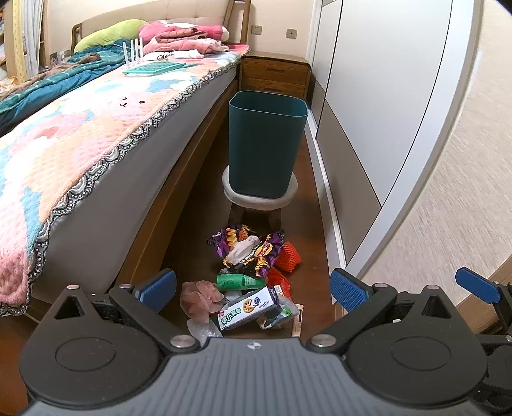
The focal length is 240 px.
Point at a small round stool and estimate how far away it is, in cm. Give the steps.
Position in the image: (260, 202)
Opposite edges: (225, 195), (289, 202)
Size in pixels = √((289 − 225)² + (202 − 195)²) = 64 px
True size ≈ 22.5 cm
Distance from the camera = focal length × true size / size in pixels = 240 × 22.5 / 64 = 84.4 cm
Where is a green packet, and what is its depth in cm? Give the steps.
Position in the image: (238, 282)
Opposite edges: (216, 282), (265, 279)
Size in pixels = √((265 − 216)² + (282 − 279)²) = 49 px
True size ≈ 13.6 cm
Distance from the camera = focal length × true size / size in pixels = 240 × 13.6 / 49 = 66.6 cm
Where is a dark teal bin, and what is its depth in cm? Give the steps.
Position in the image: (267, 144)
Opposite edges: (228, 139), (297, 149)
Size in pixels = √((297 − 228)² + (149 − 139)²) = 70 px
True size ≈ 21.0 cm
Distance from the camera = focal length × true size / size in pixels = 240 × 21.0 / 70 = 72.0 cm
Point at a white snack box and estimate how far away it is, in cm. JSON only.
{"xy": [248, 307], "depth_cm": 55.6}
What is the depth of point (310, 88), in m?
1.446
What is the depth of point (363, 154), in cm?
64.6
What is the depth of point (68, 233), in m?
0.264
